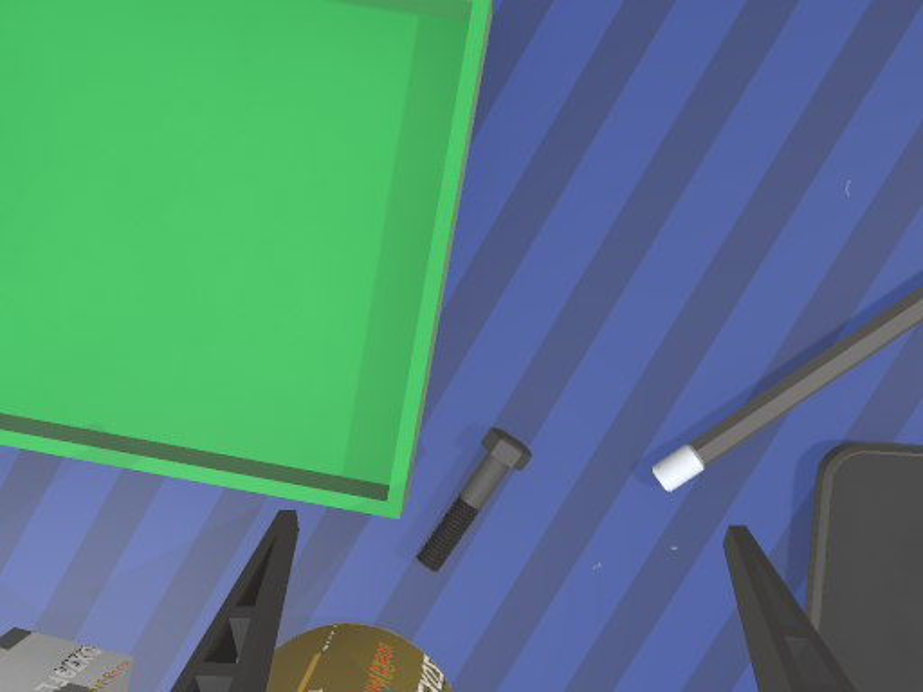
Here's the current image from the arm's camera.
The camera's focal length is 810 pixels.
Q1. Please report the left/right offset of the tray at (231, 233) from the gripper. [millimetres]
A1. 78 mm left

Q2. Does the hand's line of travel pass the bolt at a distance of 25 mm or less?
A2. nope

Q3. Estimate depth: the tray. [millimetres]
A3. 234 mm

